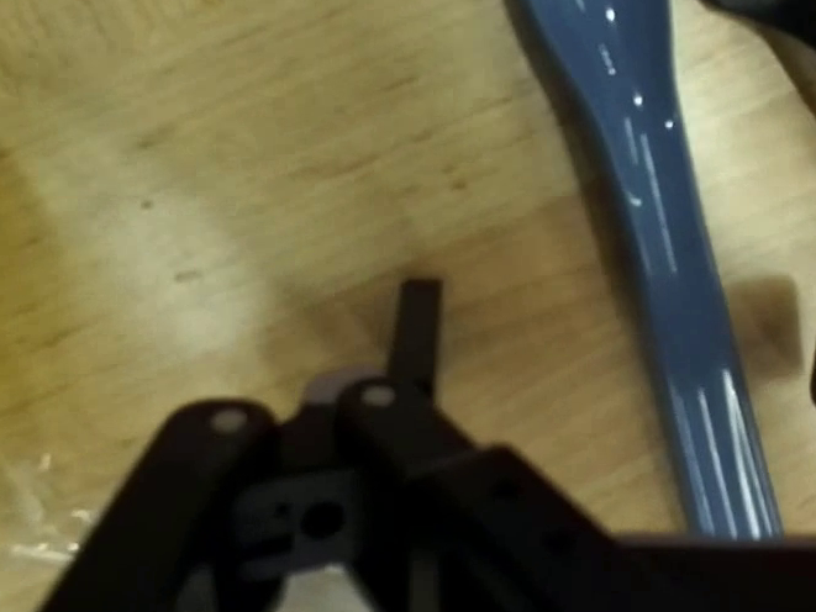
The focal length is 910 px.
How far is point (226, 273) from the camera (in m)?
0.161
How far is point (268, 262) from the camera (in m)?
0.161
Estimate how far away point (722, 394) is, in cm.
16.5
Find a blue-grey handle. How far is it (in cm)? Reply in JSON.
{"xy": [705, 407], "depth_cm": 16.5}
